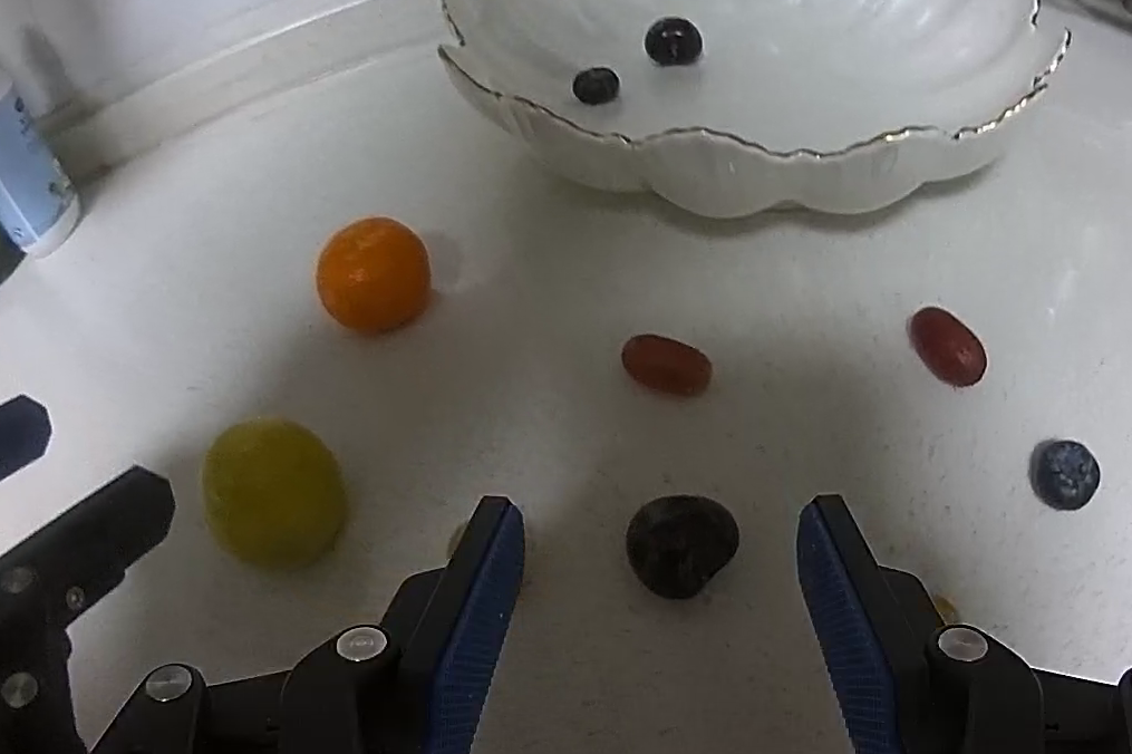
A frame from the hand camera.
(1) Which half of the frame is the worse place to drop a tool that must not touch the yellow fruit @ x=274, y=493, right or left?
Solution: left
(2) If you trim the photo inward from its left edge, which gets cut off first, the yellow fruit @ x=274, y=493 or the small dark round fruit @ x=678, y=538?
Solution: the yellow fruit
